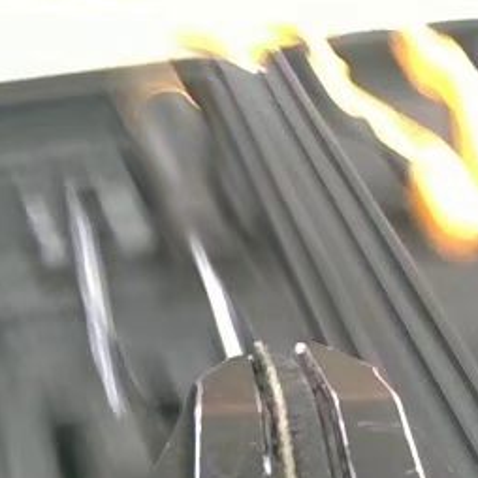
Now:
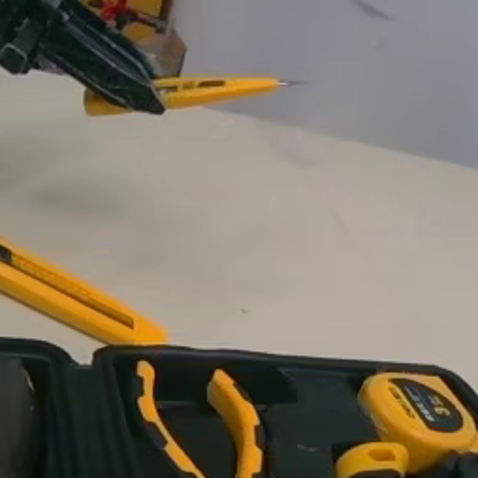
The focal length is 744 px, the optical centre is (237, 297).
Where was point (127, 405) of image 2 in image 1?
[320, 105]
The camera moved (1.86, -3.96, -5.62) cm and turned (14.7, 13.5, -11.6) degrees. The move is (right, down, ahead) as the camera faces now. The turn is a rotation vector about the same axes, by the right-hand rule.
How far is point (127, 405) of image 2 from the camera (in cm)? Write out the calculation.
Match in image 1: (320, 105)
Lens distortion: small
Without the rotation = (320, 105) rotated by (-14.7, -13.5, 11.6) degrees = (161, 302)
Disparity in y = 302 - 405 = -103 px
Pixels from centre = 302 - 297 = 5 px
Depth = (focal length · move down - pixels from centre · move ahead) / disparity = (744 · (-3.96) - 5 · (-5.62)) / (-103) = (-2946.24 - (-28.1)) / (-103) = -2918.14 / (-103) = 28.3 cm
